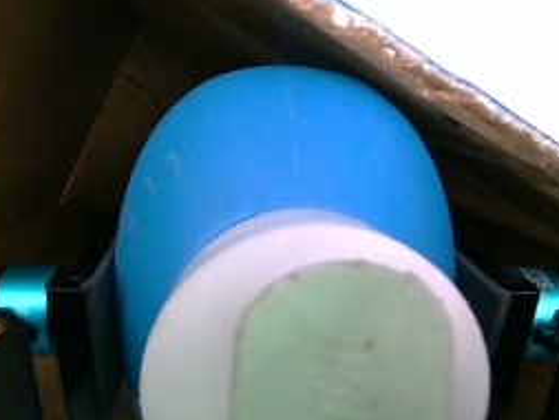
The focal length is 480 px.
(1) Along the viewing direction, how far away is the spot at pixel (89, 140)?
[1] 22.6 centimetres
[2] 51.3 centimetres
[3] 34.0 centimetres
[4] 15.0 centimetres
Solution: 1
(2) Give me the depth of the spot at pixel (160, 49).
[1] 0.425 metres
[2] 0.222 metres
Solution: 2
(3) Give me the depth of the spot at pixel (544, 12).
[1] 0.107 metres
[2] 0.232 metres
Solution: 2
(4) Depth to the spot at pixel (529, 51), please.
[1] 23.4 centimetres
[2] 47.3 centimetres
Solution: 1
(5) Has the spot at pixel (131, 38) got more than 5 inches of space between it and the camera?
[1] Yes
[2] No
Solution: 1
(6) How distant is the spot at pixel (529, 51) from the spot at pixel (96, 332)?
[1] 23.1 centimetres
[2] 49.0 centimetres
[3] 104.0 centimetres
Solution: 1
